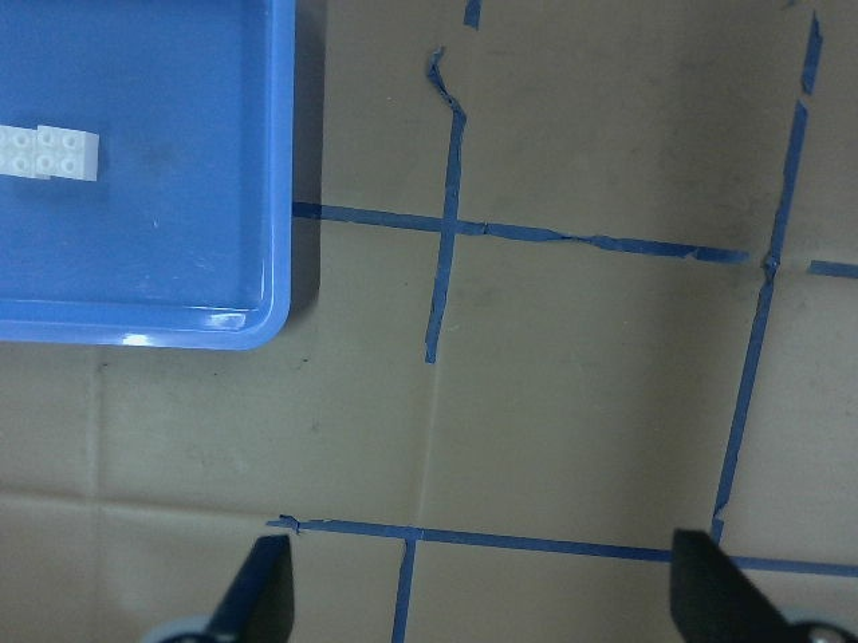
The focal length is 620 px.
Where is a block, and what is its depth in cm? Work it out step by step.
Location: (67, 153)
Opposite edges: (63, 177), (69, 129)
Apparent span = √((69 − 63)² + (177 − 129)²) = 48 px
Real span ≈ 3.2 cm
Distance = focal length × real span ÷ apparent span = 620 × 3.2 ÷ 48 = 41.3 cm
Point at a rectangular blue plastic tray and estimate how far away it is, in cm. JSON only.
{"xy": [165, 253], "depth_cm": 44.5}
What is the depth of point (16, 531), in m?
0.483
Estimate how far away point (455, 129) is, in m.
0.432
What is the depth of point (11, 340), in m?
0.426
